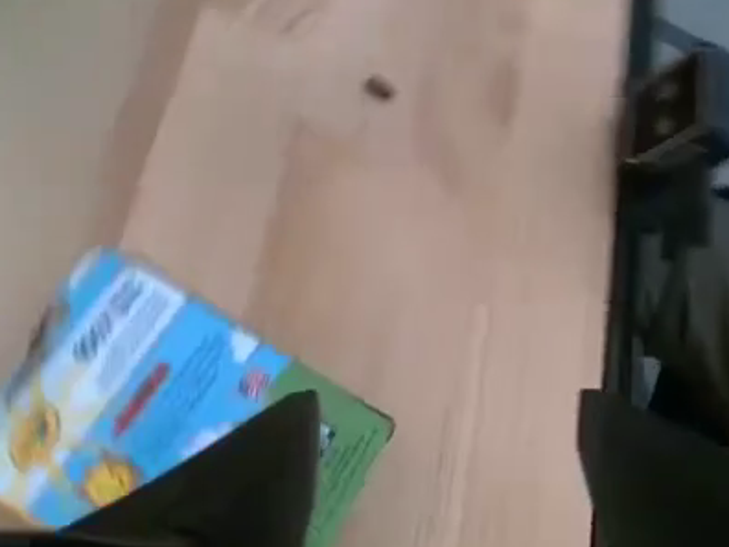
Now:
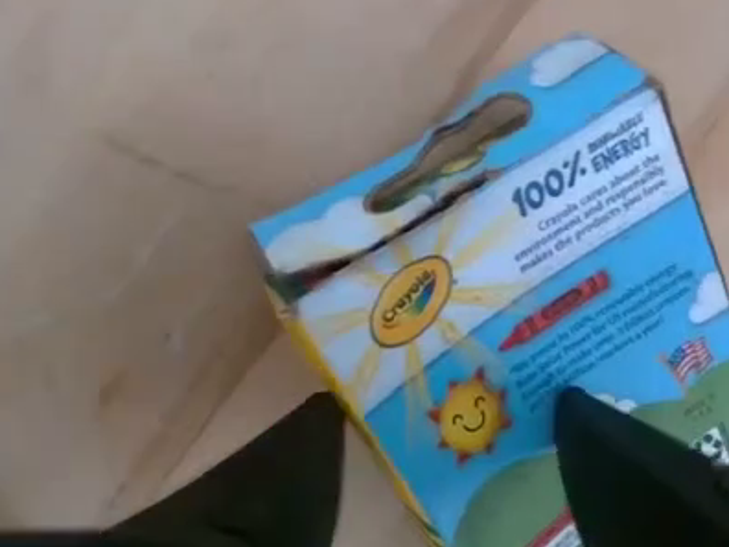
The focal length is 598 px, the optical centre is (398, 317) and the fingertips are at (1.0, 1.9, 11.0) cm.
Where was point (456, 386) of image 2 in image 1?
[91, 469]
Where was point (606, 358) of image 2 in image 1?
[192, 409]
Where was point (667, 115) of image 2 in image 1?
[154, 270]
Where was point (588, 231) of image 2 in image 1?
[135, 347]
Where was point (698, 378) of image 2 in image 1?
[267, 391]
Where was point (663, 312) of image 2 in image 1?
[215, 366]
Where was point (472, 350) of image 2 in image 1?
[92, 445]
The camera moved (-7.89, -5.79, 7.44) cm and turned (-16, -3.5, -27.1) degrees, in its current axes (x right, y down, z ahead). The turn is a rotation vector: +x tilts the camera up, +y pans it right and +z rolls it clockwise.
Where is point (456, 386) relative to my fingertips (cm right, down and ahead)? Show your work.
Match in image 1: (91, 469)
Lens distortion: small
Corrected for the turn = (91, 469) rotated by (16, 3.5, 27.1) degrees = (138, 160)
Shift in x = 138 - 456 = -318 px
Pixels from centre = 138 - 398 = -260 px
Depth = (focal length * move right - pixels from centre * move ahead) / shift = (598 * (-7.89) - (-260) * 7.44) / (-318) = (-4718.22 - (-1934.4)) / (-318) = -2783.82 / (-318) = 8.8 cm
Right of the camera = (x - centre x) * depth / focal length = (456 - 398) * 8.8 / 598 = 0.9 cm
Down from the camera = (y - centre y) * depth / focal length = (386 - 317) * 8.8 / 598 = 1.0 cm
From the fingertips = (right, down, depth) - fingertips = (0.9, 1.0, 8.8) - (1.0, 1.9, 11.0) = (-0.1, -0.9, -2.2) cm
Between the fingers? maybe
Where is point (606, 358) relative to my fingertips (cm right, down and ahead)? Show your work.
Match in image 1: (192, 409)
Lens distortion: small
Corrected for the turn = (192, 409) rotated by (16, 3.5, 27.1) degrees = (248, 151)
Shift in x = 248 - 606 = -358 px
Pixels from centre = 248 - 398 = -150 px
Depth = (focal length * move right - pixels from centre * move ahead) / shift = (598 * (-7.89) - (-150) * 7.44) / (-358) = (-4718.22 - (-1116)) / (-358) = -3602.22 / (-358) = 10.1 cm
Right of the camera = (x - centre x) * depth / focal length = (606 - 398) * 10.1 / 598 = 3.5 cm
Down from the camera = (y - centre y) * depth / focal length = (358 - 317) * 10.1 / 598 = 0.7 cm
From the fingertips = (right, down, depth) - fingertips = (3.5, 0.7, 10.1) - (1.0, 1.9, 11.0) = (2.5, -1.2, -0.9) cm
Between the fingers? maybe
